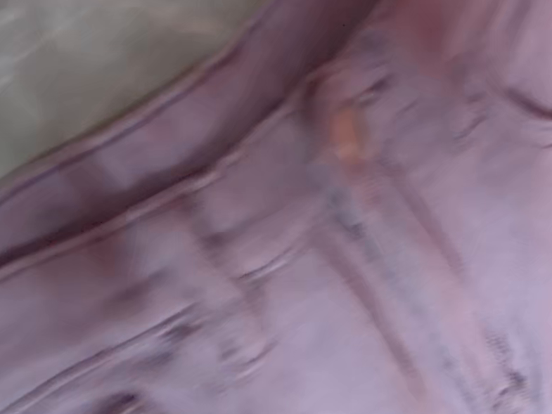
> How far is the spot at column 128, row 99 to the spot at column 20, row 311? (in millimeters) Number only.
58
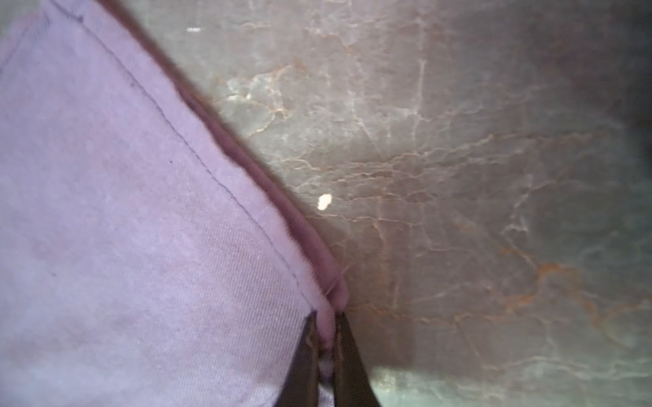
> How far is the spot at column 308, row 247 to the spot at column 262, row 211? (in millimeters) Number only.
25
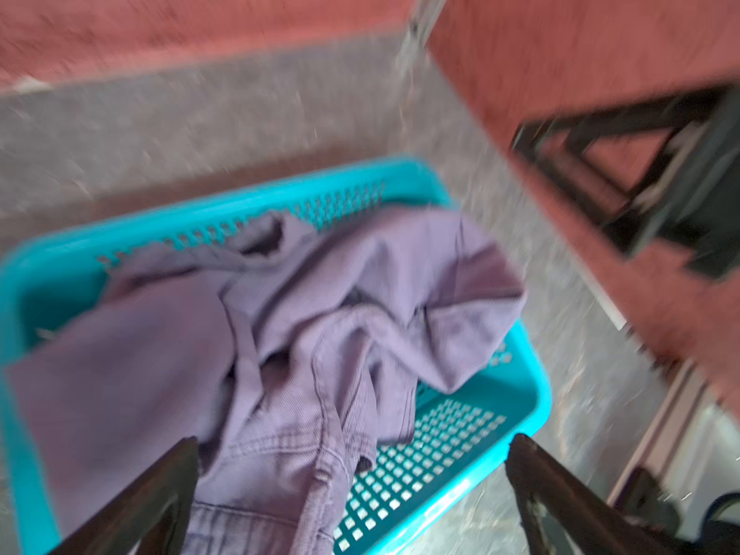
> How far is the spot at column 115, row 243 to the spot at column 669, row 453? (in millimeters) Number only.
686
